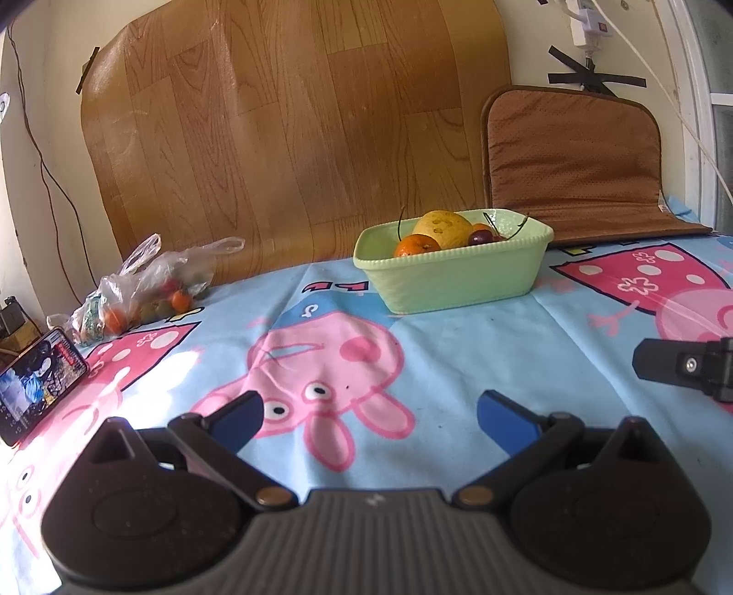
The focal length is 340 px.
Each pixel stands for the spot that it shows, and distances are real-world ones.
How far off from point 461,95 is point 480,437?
0.476 meters

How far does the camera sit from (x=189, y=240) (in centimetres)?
54.6

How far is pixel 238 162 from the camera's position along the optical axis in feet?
1.568

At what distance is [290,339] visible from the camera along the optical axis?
0.286 meters

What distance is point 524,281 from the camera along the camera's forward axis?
10.49 inches

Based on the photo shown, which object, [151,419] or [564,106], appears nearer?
[151,419]

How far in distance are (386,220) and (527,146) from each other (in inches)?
10.12

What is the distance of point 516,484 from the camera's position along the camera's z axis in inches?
2.39

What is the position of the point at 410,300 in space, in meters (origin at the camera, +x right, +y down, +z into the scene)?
(0.028, -0.012, 0.278)

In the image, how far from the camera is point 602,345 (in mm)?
190

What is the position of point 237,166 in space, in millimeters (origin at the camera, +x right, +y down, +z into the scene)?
(-223, -239, 482)

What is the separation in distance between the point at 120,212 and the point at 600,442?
74.8 cm

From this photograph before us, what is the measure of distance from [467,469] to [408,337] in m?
0.126

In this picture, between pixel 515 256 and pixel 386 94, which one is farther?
pixel 386 94

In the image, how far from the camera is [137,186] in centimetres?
48.7

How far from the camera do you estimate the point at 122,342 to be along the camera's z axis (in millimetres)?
369

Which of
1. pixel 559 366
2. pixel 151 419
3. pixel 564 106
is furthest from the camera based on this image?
pixel 564 106
